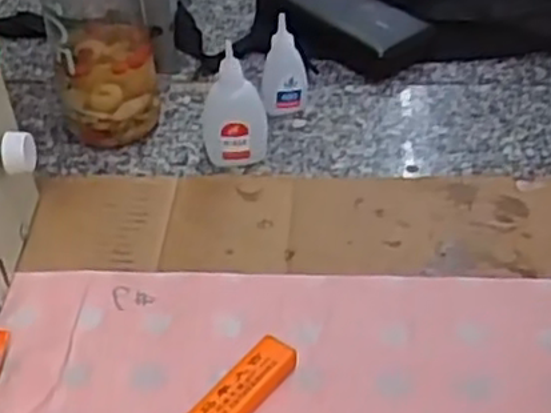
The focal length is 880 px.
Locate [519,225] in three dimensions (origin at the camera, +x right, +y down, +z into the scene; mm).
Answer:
(150, 12, 547)

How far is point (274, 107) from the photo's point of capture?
26.03 inches

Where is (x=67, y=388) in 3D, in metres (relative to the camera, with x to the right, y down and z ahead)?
(-0.111, 0.097, 0.468)

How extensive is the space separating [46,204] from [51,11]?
0.13 m

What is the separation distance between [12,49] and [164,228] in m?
0.30

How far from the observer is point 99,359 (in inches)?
19.08

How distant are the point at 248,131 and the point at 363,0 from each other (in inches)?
7.70

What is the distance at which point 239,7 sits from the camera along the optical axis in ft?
2.63

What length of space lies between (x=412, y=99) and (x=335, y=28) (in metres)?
0.09

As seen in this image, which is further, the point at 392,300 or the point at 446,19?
the point at 446,19

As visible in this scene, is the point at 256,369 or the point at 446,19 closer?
the point at 256,369

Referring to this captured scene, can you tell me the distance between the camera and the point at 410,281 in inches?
20.35

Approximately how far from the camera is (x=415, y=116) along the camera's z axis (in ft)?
2.13

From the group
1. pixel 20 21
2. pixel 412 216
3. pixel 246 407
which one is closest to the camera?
pixel 246 407

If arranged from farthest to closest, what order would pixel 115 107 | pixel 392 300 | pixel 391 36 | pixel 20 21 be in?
1. pixel 20 21
2. pixel 391 36
3. pixel 115 107
4. pixel 392 300

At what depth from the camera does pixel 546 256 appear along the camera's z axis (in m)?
0.53

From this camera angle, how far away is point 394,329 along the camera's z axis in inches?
19.17

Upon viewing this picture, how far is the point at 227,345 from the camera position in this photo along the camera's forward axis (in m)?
0.49

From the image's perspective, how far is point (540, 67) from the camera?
68.8 cm

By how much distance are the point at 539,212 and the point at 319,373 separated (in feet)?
0.61

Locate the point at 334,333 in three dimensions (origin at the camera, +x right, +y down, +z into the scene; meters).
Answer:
(0.032, 0.070, 0.484)

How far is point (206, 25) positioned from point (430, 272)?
0.37 meters

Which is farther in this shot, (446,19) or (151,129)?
(446,19)
